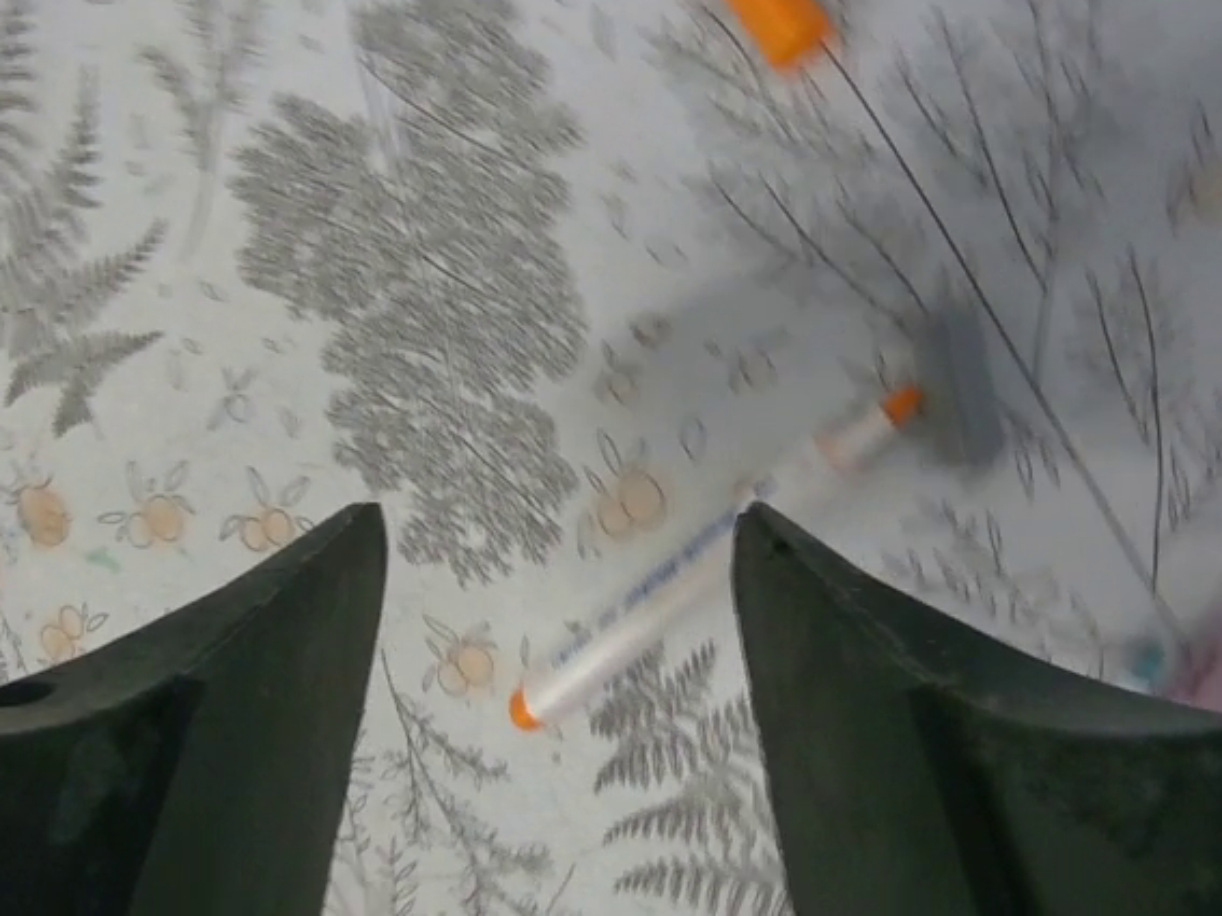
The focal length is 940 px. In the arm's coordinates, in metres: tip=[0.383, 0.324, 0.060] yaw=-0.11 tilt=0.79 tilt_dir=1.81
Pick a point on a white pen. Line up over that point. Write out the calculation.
White pen: at (675, 580)
Going straight down, the gripper lands at: (641, 461)
Gap right in the picture: about 0.008 m
Gap up in the picture: about -0.026 m
Picture right, in the arm's axes = (cos(yaw), sin(yaw)) = (cos(-0.11), sin(-0.11)) = (0.994, -0.110)
Picture up, in the arm's axes = (-sin(yaw), cos(yaw)) = (0.110, 0.994)
Move = gap right * picture right + gap up * picture up = 0.008 * (0.994, -0.110) + (-0.026) * (0.110, 0.994) = (0.005, -0.027) m
New position = tip + move = (0.383, 0.324) + (0.005, -0.027) = (0.388, 0.297) m
Length of the move = sqrt(0.005^2 + (-0.027)^2) = 0.027 m
Lined up already (within 0.02 m)? 0.027 >= 0.02, so no
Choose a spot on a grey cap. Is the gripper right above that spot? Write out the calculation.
Grey cap: at (955, 401)
Going straight down, the gripper lands at: (641, 461)
Gap right in the picture: about 0.062 m
Gap up in the picture: about 0.015 m
Picture right, in the arm's axes = (cos(yaw), sin(yaw)) = (cos(-0.11), sin(-0.11)) = (0.994, -0.110)
Picture up, in the arm's axes = (-sin(yaw), cos(yaw)) = (0.110, 0.994)
Move = gap right * picture right + gap up * picture up = 0.062 * (0.994, -0.110) + 0.015 * (0.110, 0.994) = (0.063, 0.008) m
New position = tip + move = (0.383, 0.324) + (0.063, 0.008) = (0.446, 0.332) m
Length of the move = sqrt(0.063^2 + 0.008^2) = 0.064 m
Lined up (within 0.02 m)? 0.064 >= 0.02, so no
